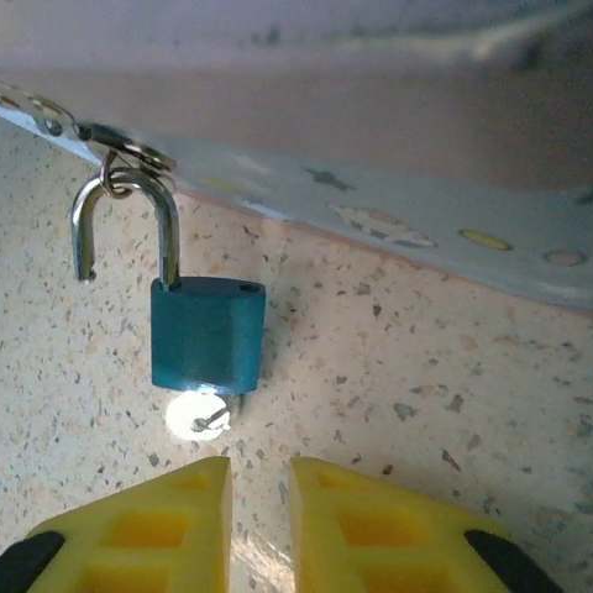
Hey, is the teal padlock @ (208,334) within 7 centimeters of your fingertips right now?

Yes

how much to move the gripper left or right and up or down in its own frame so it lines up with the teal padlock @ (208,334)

1.1 centimeters left and 2.1 centimeters up

